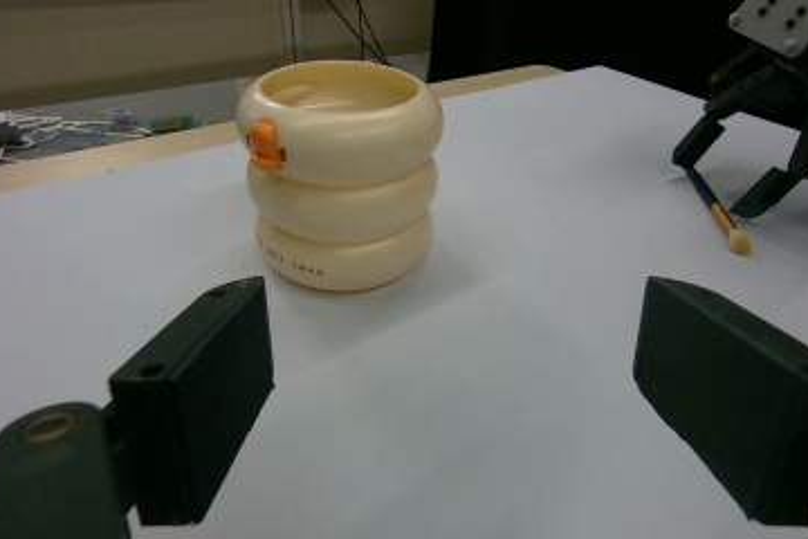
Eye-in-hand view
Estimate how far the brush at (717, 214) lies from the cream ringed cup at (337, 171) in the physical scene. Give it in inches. Around 11.3 inches.
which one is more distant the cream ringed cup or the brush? The brush is further.
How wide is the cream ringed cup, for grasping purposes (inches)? 3.7 inches
